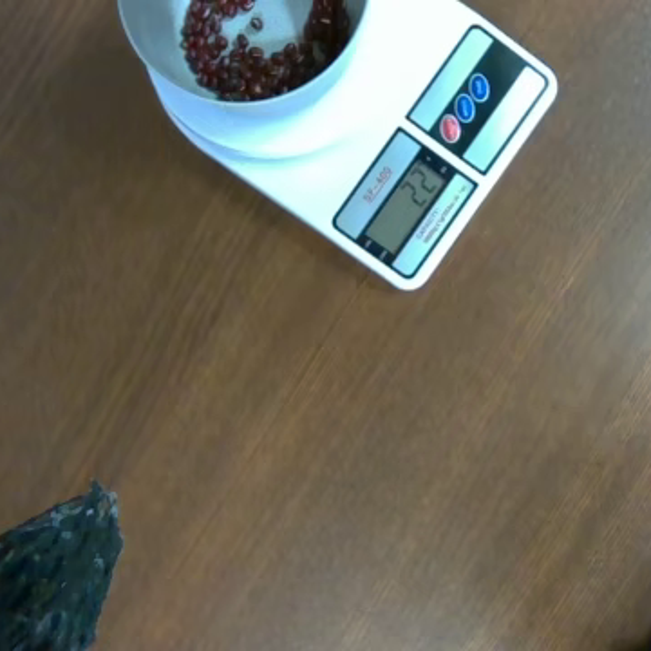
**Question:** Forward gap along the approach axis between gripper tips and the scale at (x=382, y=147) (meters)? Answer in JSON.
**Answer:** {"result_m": 0.271}

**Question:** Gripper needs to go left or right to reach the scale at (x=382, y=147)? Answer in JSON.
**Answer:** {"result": "left"}

